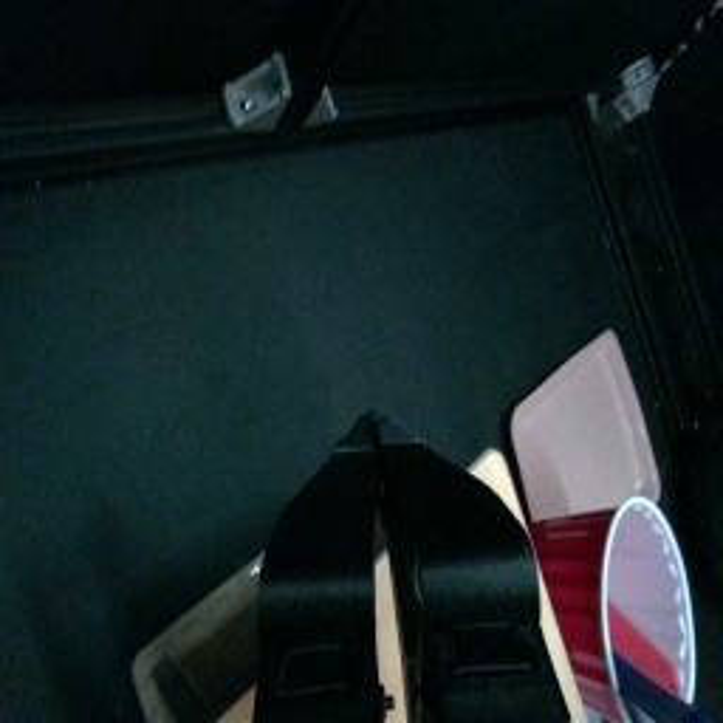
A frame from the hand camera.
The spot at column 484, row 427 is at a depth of 0.35 m.
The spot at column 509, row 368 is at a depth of 0.38 m.
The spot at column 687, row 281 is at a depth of 0.57 m.
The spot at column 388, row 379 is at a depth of 0.31 m.
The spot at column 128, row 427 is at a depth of 0.22 m.
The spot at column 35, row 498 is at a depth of 0.19 m.
